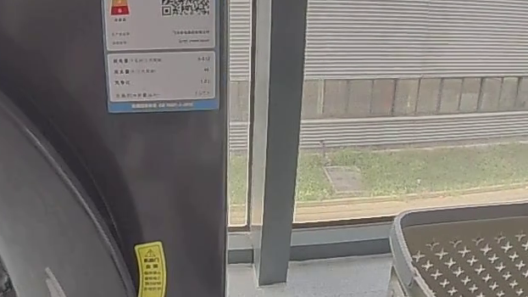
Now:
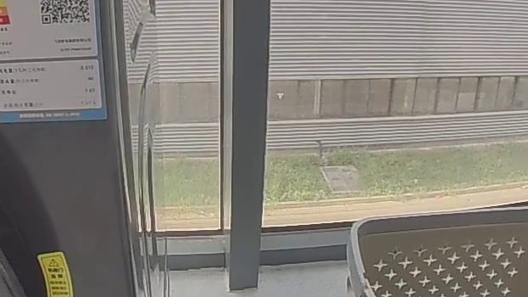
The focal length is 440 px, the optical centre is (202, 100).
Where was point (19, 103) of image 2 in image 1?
[132, 94]
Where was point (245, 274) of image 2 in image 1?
[275, 269]
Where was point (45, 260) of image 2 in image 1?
[142, 250]
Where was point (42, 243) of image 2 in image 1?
[139, 234]
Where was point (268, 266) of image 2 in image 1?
[296, 261]
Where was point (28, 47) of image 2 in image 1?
[145, 38]
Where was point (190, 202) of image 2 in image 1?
hidden
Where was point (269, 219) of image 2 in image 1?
[294, 215]
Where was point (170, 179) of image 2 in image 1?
hidden
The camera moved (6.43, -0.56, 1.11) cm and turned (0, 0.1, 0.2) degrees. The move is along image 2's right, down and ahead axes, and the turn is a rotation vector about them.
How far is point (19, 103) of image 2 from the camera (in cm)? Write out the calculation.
Match in image 1: (132, 94)
Lens distortion: too large to triangulate
Estimated depth ≈ 24.4 cm
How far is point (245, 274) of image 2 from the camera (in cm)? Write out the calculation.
Match in image 1: (275, 269)
Lens distortion: too large to triangulate
Estimated depth ≈ 91.8 cm
